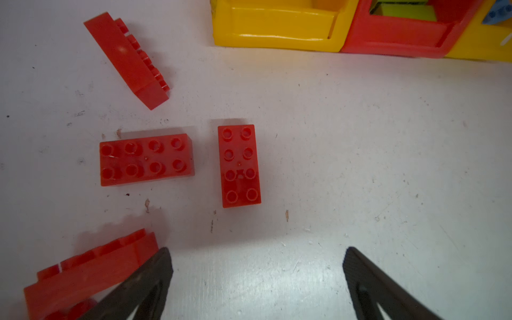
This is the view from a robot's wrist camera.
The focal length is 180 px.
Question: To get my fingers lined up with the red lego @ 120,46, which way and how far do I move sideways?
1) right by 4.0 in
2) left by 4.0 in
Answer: 2

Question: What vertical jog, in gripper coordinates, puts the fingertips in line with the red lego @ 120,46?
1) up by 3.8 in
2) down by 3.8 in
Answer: 1

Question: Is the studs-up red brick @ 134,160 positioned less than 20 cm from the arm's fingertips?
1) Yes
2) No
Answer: 1

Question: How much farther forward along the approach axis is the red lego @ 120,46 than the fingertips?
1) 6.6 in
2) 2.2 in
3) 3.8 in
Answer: 3

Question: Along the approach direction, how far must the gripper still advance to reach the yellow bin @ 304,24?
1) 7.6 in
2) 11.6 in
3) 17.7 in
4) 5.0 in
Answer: 4

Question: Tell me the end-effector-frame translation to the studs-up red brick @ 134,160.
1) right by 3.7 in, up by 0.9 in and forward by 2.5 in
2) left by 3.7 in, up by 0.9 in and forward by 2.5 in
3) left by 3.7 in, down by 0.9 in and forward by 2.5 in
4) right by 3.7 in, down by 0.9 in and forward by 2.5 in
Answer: 2

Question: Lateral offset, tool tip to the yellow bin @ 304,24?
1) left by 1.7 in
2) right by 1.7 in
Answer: 2

